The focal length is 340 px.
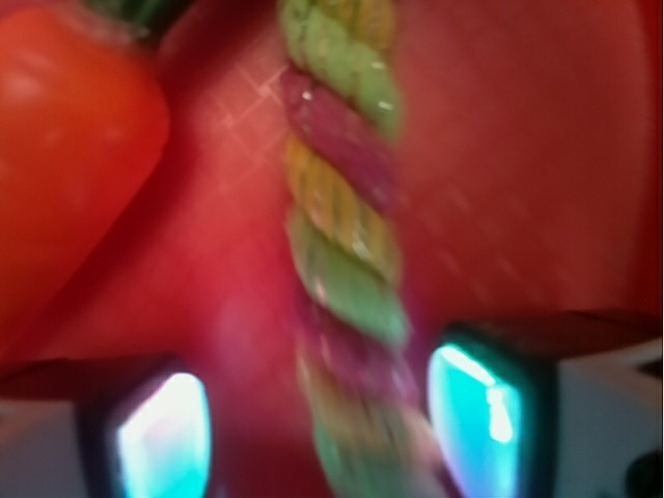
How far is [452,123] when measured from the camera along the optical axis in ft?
0.204

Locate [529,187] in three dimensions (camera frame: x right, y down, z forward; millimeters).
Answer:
(41, -13, 64)

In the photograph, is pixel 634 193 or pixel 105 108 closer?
pixel 105 108

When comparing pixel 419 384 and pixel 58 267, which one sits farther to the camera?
pixel 419 384

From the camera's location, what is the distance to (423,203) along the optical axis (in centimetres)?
6.4

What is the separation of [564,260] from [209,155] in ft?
0.239

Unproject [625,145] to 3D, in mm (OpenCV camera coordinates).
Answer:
(63, -22, 63)

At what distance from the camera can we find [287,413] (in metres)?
0.071

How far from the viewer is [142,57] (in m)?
0.043

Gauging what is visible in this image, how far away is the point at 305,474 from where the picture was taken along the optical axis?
0.241ft

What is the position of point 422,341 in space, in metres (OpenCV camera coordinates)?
(0.022, 0.018, 0.069)

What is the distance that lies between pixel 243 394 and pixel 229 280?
2.4 centimetres

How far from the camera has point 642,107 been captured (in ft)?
0.203

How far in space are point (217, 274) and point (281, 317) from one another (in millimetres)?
15

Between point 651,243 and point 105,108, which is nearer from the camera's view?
point 105,108

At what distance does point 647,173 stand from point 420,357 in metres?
0.061

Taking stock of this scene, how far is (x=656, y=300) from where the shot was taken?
0.219 ft

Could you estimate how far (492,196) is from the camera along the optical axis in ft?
0.212

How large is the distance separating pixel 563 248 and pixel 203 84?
7.6 cm

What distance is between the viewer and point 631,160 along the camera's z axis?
64 millimetres

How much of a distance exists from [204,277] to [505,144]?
63 mm
